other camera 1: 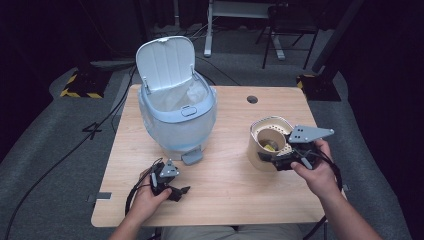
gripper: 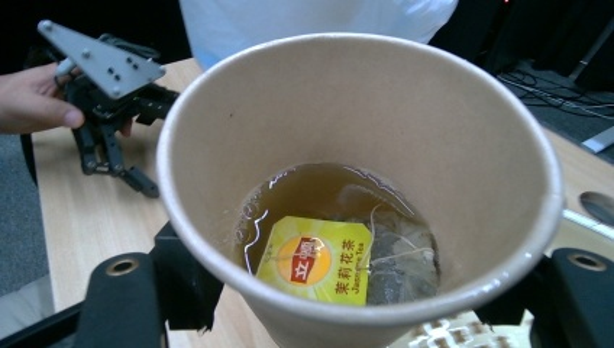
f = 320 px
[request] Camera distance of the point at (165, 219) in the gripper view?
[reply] 31.4 cm
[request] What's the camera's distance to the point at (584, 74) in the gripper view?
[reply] 173.1 cm
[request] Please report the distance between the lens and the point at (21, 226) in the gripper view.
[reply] 105.9 cm
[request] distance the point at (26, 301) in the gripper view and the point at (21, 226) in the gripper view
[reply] 89.2 cm
